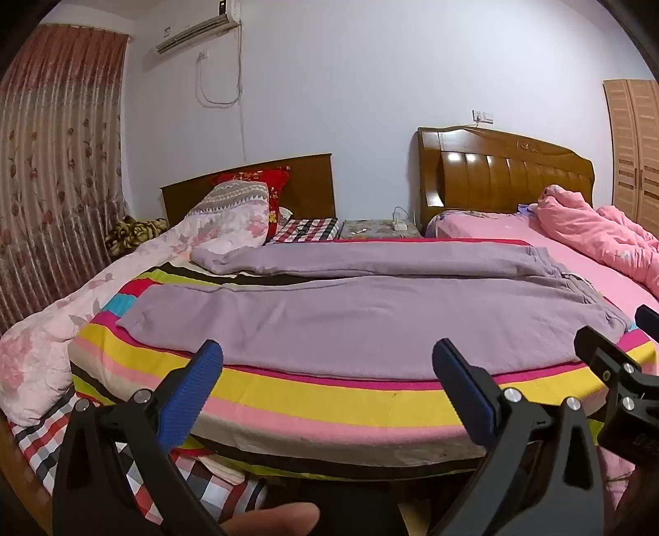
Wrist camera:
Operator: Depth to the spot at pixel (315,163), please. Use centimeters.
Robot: That's 161.6 cm.
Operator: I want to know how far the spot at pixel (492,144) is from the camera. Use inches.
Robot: Roughly 51.9 in.
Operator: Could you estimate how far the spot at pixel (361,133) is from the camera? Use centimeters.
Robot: It's about 152.4 cm away.
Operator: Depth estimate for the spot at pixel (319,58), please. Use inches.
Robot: 52.0 in, roughly.
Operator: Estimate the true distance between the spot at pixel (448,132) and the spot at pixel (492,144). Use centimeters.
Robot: The distance is about 33.6 cm.
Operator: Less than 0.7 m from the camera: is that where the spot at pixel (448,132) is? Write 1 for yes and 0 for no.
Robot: 0
